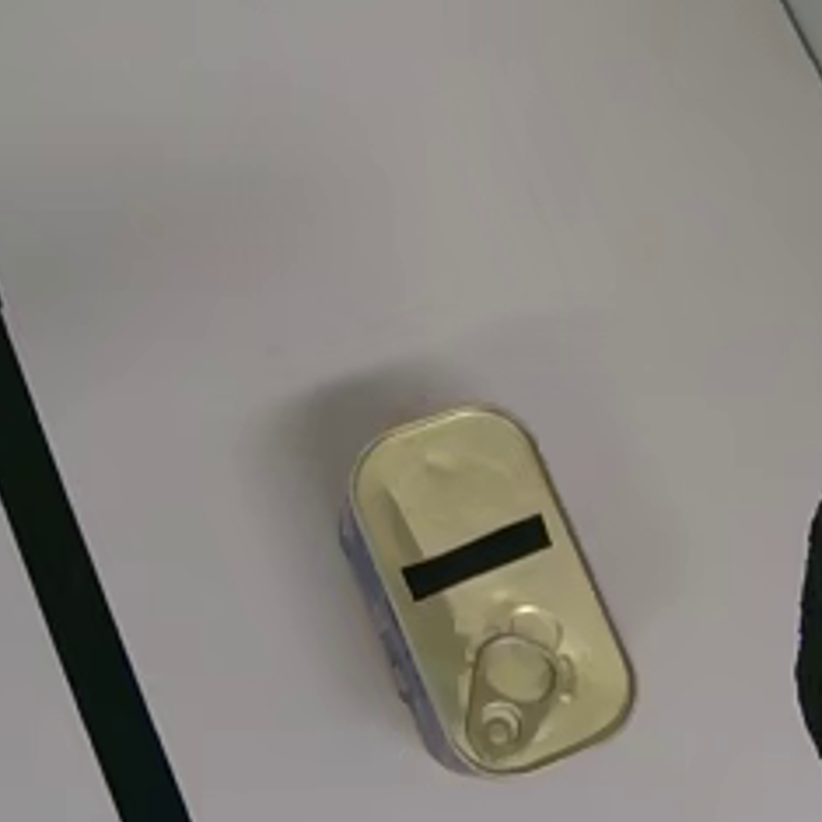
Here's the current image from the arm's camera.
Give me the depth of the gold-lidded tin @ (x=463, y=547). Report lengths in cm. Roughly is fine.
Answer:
I'd estimate 38 centimetres.
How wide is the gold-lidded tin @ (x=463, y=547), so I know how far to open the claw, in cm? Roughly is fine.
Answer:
Around 6 centimetres across.
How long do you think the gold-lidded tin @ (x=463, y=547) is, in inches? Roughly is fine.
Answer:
4 inches end to end.
